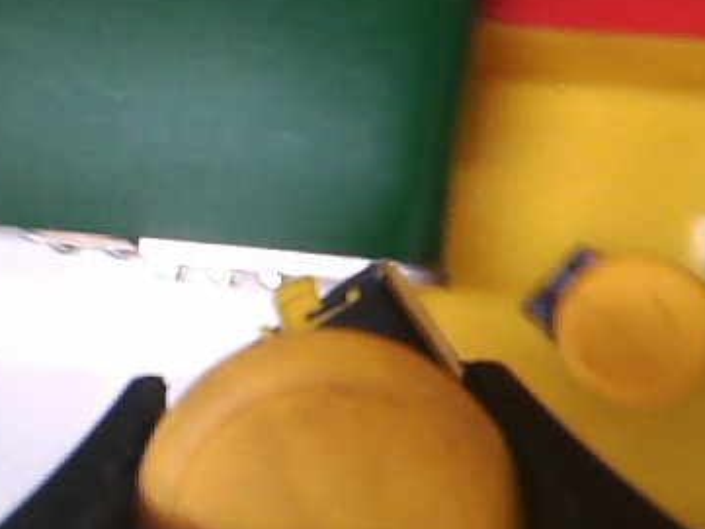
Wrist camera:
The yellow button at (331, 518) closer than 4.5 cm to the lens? no
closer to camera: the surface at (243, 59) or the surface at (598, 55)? the surface at (243, 59)
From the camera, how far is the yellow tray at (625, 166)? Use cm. about 31.2 cm
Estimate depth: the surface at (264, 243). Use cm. about 25.0 cm
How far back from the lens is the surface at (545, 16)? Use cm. about 28.4 cm
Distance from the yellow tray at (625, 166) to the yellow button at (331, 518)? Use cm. about 24.7 cm
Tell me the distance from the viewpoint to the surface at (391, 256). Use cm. about 24.7 cm
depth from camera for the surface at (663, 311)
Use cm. about 23.6 cm
